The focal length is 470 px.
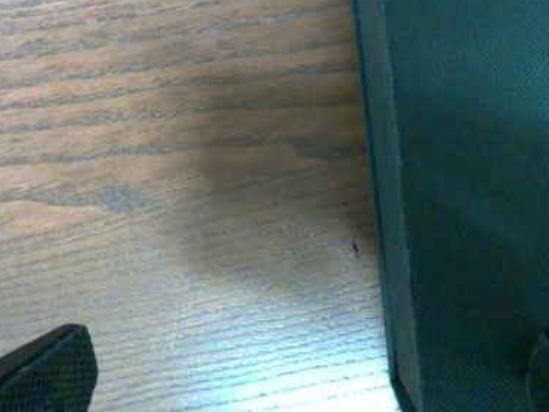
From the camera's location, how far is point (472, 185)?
96mm

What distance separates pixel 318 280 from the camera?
18.3 centimetres

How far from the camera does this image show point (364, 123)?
0.184m

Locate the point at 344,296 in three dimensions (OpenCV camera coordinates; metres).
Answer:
(0.027, 0.034, 0.182)

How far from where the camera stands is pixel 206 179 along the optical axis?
0.191 metres

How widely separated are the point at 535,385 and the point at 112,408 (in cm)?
15.6

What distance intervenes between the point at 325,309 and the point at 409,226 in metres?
0.092

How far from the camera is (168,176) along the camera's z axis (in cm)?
19.3

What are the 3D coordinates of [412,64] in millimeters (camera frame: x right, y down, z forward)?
(30, -31, 100)

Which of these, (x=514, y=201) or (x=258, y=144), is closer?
(x=514, y=201)

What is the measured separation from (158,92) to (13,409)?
0.141 meters

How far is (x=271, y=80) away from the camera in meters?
0.190

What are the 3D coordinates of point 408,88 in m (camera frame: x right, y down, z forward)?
(0.029, -0.026, 0.099)

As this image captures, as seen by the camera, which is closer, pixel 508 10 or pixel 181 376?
pixel 508 10

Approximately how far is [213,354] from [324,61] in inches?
4.85

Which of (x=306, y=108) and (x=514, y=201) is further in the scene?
(x=306, y=108)

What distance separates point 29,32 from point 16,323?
0.395 feet

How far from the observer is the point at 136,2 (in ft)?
0.653

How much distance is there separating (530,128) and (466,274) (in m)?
0.033

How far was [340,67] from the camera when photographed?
0.187 metres

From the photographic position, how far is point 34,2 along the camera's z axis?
20.4cm
